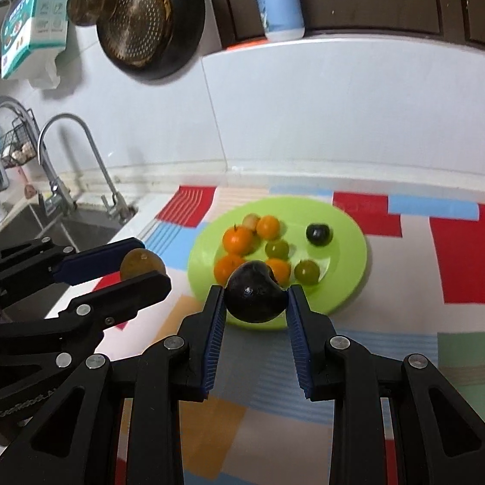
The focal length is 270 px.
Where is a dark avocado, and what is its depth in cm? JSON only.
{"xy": [255, 291], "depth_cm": 10.8}
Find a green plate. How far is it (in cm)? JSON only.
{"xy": [342, 265], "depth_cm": 28.7}
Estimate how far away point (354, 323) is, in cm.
24.1
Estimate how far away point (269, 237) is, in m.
0.346
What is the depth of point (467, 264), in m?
0.254
